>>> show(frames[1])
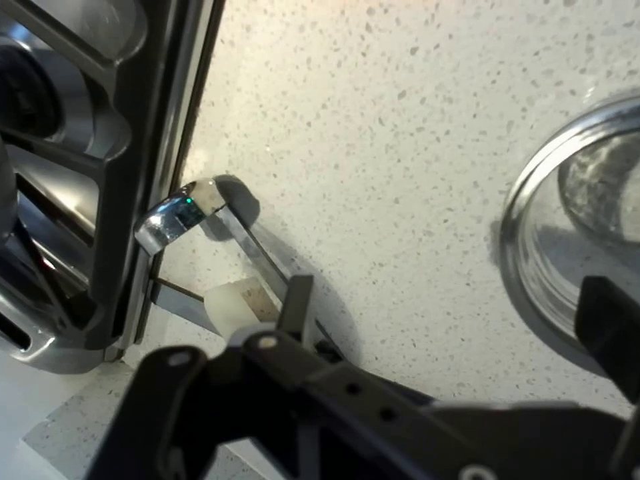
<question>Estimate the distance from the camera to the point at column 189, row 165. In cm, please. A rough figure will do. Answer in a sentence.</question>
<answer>The depth at the point at column 189, row 165 is 31 cm.</answer>
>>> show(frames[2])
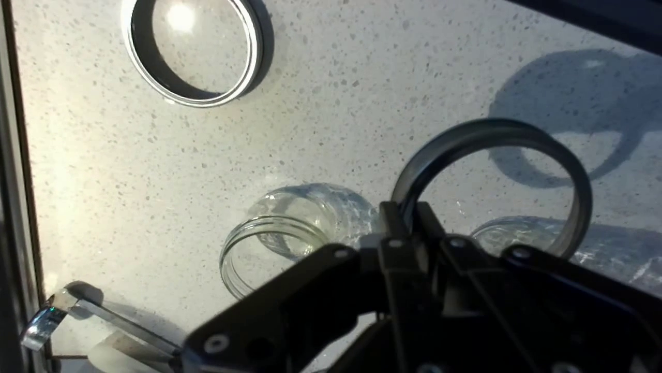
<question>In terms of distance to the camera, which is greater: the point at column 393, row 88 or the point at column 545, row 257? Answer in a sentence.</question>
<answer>Out of the point at column 393, row 88 and the point at column 545, row 257, the one further from the camera is the point at column 393, row 88.</answer>
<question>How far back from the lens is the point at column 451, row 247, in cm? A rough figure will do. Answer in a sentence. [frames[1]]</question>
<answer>The distance between the camera and the point at column 451, row 247 comes out to 25 cm.</answer>
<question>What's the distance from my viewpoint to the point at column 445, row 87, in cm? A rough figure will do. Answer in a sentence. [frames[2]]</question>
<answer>The depth of the point at column 445, row 87 is 26 cm.</answer>
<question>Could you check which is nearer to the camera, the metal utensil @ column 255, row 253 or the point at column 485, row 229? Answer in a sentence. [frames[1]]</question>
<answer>Of the metal utensil @ column 255, row 253 and the point at column 485, row 229, the one in front from the camera's view is the point at column 485, row 229.</answer>
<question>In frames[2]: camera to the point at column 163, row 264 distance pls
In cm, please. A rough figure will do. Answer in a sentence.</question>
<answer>The distance between the lens and the point at column 163, row 264 is 36 cm.</answer>
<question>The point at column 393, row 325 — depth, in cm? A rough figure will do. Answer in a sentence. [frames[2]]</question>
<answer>The point at column 393, row 325 sits 8 cm from the camera.</answer>
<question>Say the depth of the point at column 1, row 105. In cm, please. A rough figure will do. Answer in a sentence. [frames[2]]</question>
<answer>The point at column 1, row 105 sits 27 cm from the camera.</answer>
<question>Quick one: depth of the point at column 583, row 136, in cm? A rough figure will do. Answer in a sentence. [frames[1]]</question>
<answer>The point at column 583, row 136 lies at roughly 19 cm from the camera.</answer>
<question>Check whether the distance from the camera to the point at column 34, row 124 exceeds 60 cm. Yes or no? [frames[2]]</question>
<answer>no</answer>
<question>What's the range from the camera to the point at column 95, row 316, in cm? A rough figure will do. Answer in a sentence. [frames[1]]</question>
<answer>The depth of the point at column 95, row 316 is 39 cm.</answer>
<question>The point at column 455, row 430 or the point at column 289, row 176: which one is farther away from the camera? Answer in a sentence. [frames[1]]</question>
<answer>Looking at the point at column 455, row 430 and the point at column 289, row 176, the one further back is the point at column 289, row 176.</answer>
